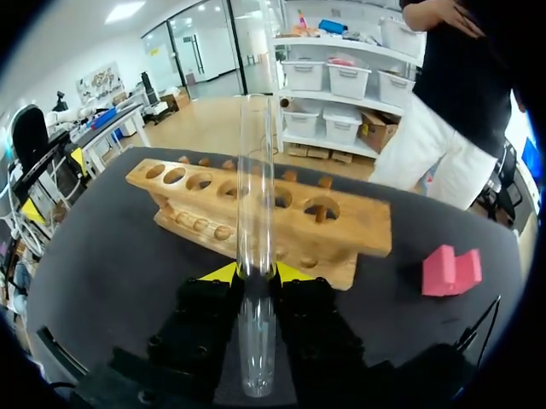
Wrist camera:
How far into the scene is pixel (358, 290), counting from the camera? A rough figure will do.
approx. 14 centimetres

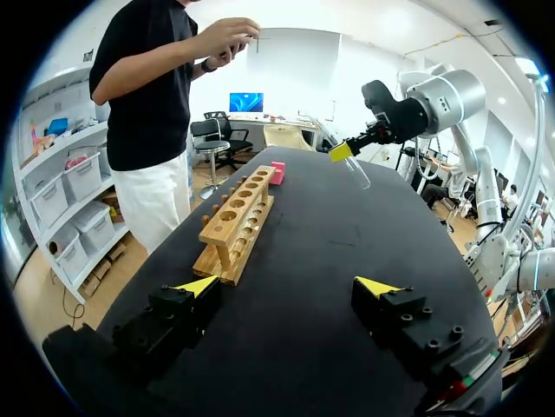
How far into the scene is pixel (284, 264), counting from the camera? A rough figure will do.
approx. 28 centimetres

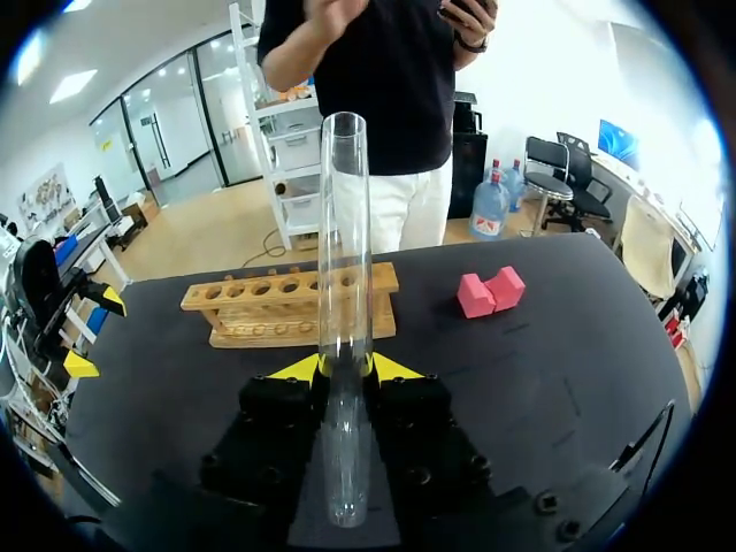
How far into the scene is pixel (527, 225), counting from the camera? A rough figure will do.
approx. 168 centimetres

